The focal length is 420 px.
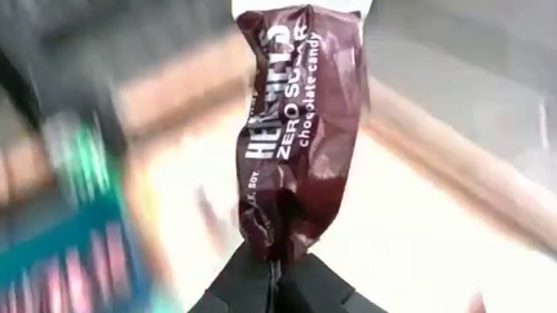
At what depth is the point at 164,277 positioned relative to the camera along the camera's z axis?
0.483m

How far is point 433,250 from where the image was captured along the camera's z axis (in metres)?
0.445

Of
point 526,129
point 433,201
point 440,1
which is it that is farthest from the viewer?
point 440,1

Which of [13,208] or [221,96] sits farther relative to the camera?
[221,96]

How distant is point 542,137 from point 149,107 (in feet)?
4.930

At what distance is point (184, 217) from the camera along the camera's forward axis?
55.1 centimetres

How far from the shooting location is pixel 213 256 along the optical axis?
1.620 feet

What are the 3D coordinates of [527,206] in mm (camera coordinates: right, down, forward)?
(251, 52, 450)

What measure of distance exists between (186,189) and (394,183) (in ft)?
0.921

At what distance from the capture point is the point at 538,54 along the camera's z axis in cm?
202.3

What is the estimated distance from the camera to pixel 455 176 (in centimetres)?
49.8

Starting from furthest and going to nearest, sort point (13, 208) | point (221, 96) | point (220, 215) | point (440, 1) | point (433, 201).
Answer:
point (440, 1)
point (221, 96)
point (13, 208)
point (433, 201)
point (220, 215)

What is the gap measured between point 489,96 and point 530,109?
0.548ft

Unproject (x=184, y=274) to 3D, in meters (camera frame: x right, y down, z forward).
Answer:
(-0.113, 0.141, 0.482)

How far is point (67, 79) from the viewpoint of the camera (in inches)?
22.99

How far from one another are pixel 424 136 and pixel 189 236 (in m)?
0.324

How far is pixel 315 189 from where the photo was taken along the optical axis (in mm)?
88

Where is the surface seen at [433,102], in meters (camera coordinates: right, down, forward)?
(0.673, -0.231, 1.944)

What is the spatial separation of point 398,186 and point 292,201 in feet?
1.477

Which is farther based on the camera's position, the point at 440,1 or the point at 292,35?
the point at 440,1

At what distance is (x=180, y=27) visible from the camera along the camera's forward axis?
286.6 centimetres

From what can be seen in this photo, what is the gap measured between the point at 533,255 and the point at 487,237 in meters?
0.040

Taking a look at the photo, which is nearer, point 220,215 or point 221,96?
point 220,215
